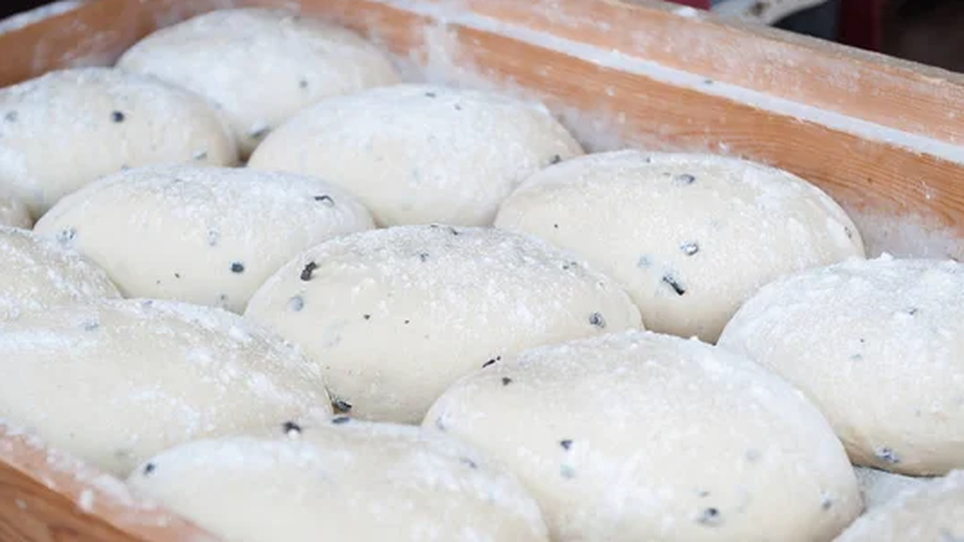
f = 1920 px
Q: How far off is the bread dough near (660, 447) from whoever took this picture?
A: Roughly 80.5 centimeters from the viewpoint.
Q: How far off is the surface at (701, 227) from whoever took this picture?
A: Roughly 96.9 centimeters from the viewpoint.
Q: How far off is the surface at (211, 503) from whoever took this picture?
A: Roughly 76.6 centimeters from the viewpoint.
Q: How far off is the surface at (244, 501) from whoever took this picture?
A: Roughly 76.3 centimeters from the viewpoint.
